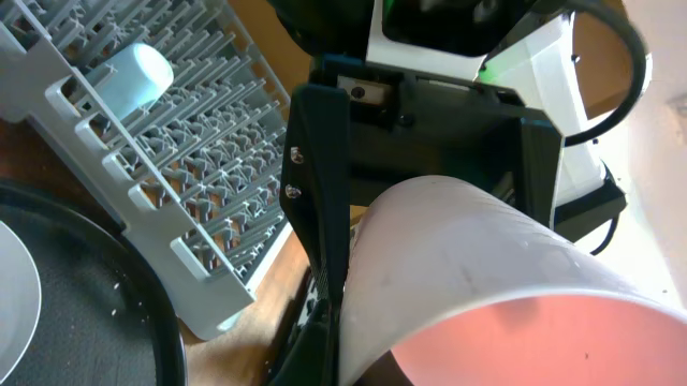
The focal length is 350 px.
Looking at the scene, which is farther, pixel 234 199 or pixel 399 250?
pixel 234 199

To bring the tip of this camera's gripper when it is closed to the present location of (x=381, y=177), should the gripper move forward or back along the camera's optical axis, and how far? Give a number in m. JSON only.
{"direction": "forward", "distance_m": 0.072}

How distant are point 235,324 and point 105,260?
0.19m

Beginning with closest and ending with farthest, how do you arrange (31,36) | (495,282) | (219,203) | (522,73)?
(495,282) < (522,73) < (31,36) < (219,203)

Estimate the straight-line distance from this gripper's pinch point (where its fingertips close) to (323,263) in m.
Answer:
0.02

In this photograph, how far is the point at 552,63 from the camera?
0.22 meters

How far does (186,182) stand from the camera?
0.51 m

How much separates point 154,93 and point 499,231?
0.46m

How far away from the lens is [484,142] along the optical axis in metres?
0.16

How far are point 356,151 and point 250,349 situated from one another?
1.433 ft

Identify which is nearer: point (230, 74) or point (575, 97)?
point (575, 97)

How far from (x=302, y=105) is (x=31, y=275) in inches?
12.50

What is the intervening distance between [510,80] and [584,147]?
4.02 inches

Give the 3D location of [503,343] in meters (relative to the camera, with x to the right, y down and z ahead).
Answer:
(0.052, 0.049, 0.114)

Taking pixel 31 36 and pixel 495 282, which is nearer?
pixel 495 282

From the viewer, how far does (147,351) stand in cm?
36.7

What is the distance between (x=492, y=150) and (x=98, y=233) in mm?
395

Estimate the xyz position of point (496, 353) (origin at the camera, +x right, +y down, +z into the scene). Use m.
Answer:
(0.050, 0.053, 0.115)

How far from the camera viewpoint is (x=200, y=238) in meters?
0.38

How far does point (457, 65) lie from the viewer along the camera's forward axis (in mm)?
154

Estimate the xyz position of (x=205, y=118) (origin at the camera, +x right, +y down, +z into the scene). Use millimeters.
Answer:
(-248, -136, 624)

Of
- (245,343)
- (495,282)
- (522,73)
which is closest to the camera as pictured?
(495,282)

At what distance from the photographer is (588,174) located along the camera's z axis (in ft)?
0.96

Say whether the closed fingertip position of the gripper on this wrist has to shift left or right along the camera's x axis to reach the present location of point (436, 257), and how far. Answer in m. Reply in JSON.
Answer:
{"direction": "right", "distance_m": 0.021}

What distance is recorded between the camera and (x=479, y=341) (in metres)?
0.12

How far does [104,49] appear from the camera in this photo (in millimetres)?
451

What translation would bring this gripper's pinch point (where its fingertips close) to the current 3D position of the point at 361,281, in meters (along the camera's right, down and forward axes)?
(0.005, -0.011, -0.005)
